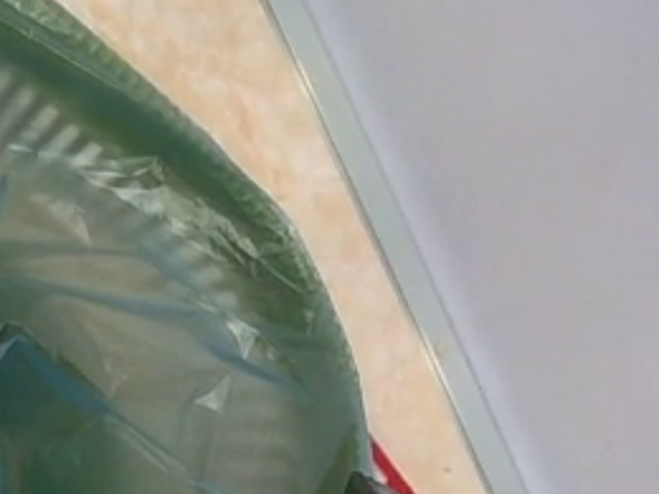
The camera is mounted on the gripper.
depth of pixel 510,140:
52.4 cm
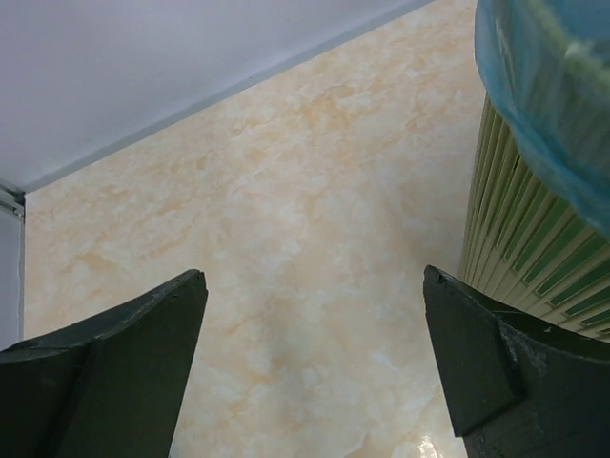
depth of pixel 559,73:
6.9 cm
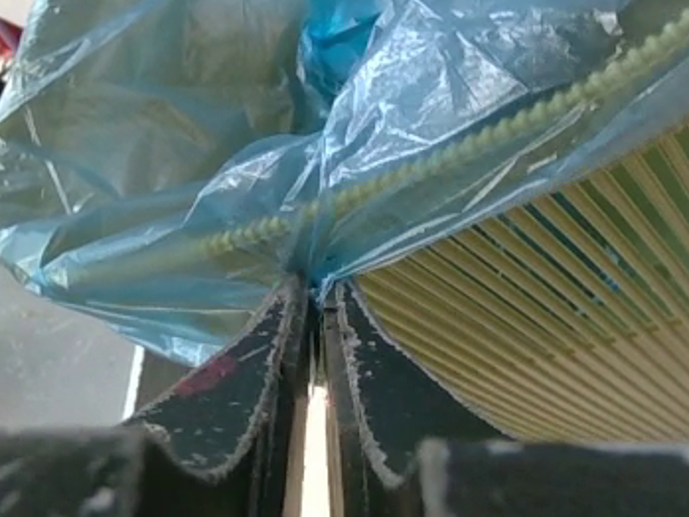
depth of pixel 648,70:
11.9 cm
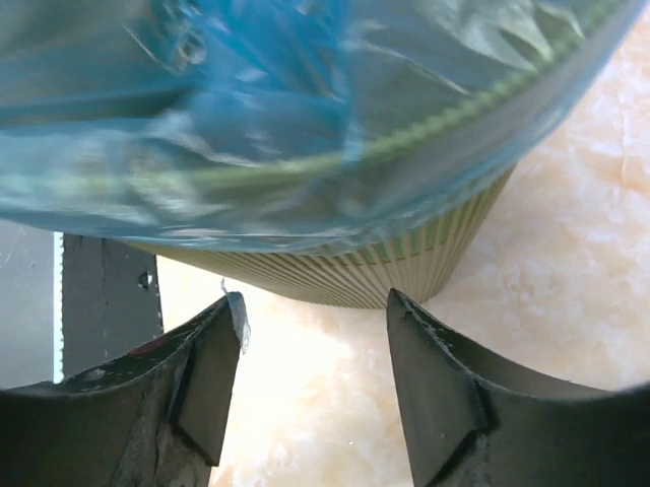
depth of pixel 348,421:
33.5 cm
